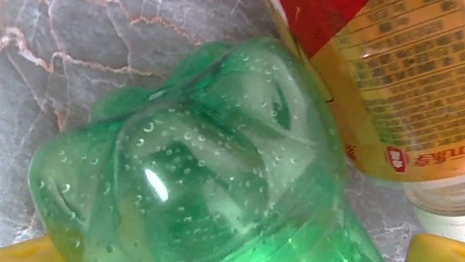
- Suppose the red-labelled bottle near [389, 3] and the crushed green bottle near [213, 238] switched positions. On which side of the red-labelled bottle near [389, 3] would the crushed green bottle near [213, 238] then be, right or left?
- right
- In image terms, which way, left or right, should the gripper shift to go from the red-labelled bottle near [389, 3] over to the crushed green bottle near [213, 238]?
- left
